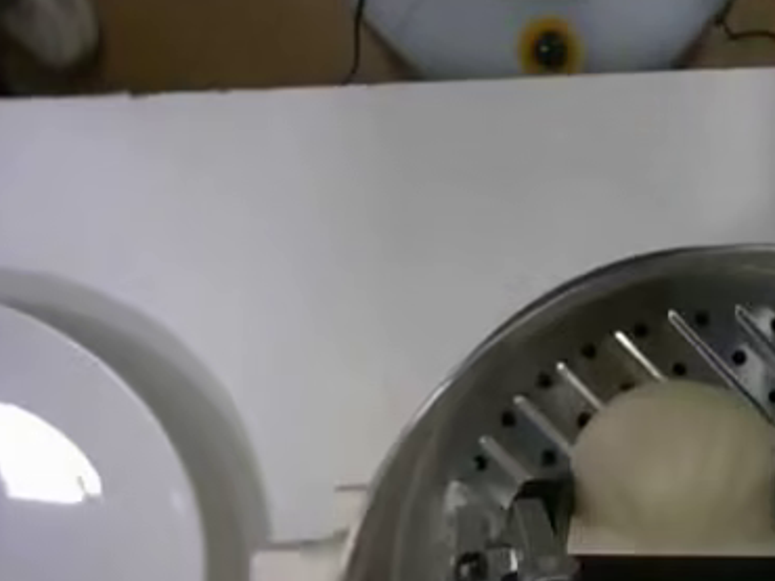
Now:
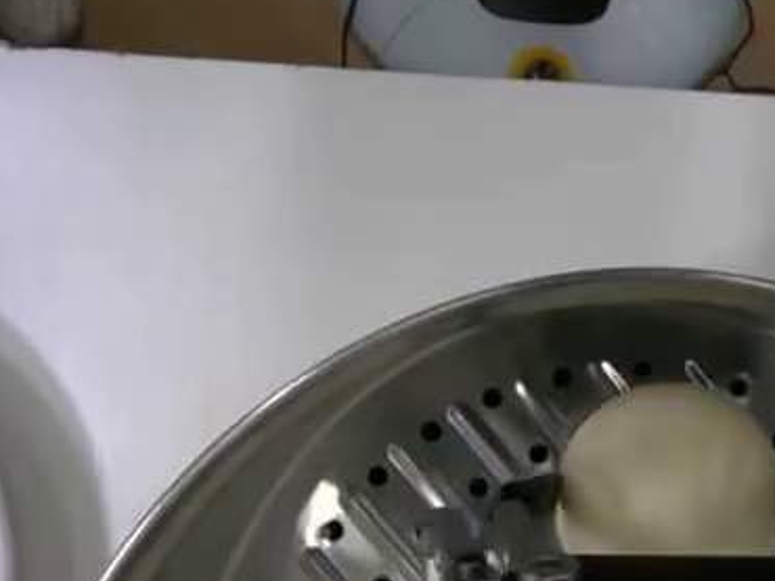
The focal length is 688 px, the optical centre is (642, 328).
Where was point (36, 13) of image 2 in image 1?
[60, 32]
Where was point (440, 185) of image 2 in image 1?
[501, 176]
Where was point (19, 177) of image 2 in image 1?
[155, 207]
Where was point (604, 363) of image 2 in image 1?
[671, 317]
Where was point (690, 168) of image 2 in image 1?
[712, 139]
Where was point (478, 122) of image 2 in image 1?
[527, 118]
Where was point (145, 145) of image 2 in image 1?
[251, 169]
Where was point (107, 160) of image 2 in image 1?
[222, 185]
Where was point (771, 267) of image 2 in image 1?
out of view
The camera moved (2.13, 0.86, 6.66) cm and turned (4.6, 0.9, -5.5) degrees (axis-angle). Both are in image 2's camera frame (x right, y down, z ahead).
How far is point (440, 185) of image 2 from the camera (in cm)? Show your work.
In image 1: (501, 176)
Lens distortion: small
Without the rotation = (501, 176) rotated by (-4.6, -0.9, 5.5) degrees = (504, 219)
Shift in x = 504 - 440 = 64 px
Pixels from centre = 504 - 642 = -138 px
Depth = (focal length * move right - pixels from centre * move ahead) / shift = (688 * 2.13 - (-138) * 6.66) / 64 = (1465.44 - (-919.08)) / 64 = 2384.52 / 64 = 37.3 cm
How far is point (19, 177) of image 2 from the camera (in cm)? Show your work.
In image 1: (155, 207)
Lens distortion: small
Without the rotation = (155, 207) rotated by (-4.6, -0.9, 5.5) degrees = (157, 216)
Shift in x = 157 - 19 = 138 px
Pixels from centre = 157 - 642 = -485 px
Depth = (focal length * move right - pixels from centre * move ahead) / shift = (688 * 2.13 - (-485) * 6.66) / 138 = (1465.44 - (-3230.1)) / 138 = 4695.54 / 138 = 34.0 cm
